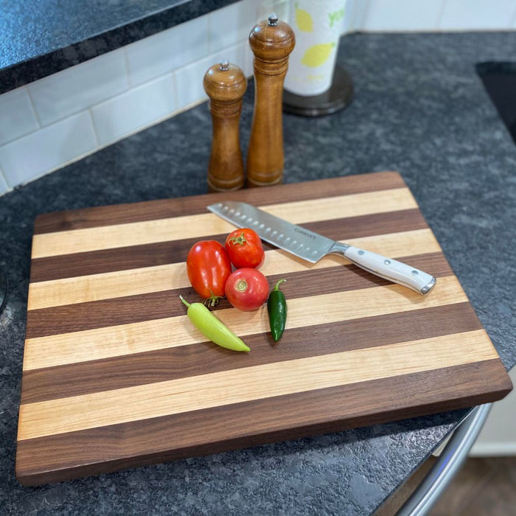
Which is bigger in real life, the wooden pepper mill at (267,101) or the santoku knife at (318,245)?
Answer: santoku knife
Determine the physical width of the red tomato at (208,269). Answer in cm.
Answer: 5.2
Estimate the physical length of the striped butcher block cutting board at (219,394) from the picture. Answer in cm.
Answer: 51.5
